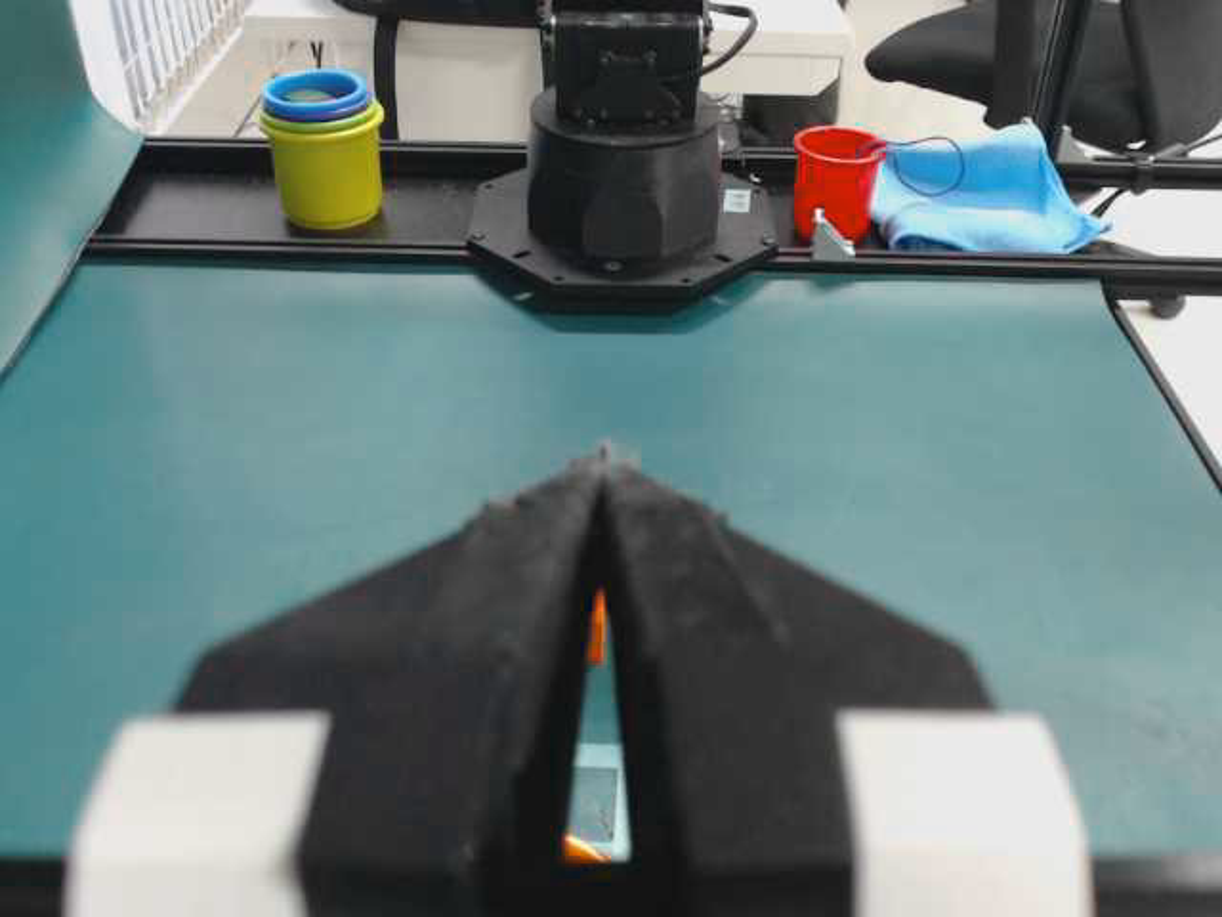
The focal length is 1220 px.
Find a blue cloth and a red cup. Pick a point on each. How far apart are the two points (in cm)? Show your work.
Blue cloth: at (984, 190), depth: about 84.1 cm
Red cup: at (839, 176), depth: about 77.6 cm
Offset in the image plane: about 11.5 cm
Depth offset = 84.1 - 77.6 = 6.5 cm
Total distance = sqrt(offset in the image plane^2 + depth offset^2) = sqrt(11.5^2 + 6.5^2) = 13.2 cm
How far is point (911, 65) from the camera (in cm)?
191.2
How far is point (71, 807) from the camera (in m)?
0.417
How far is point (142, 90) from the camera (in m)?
1.149
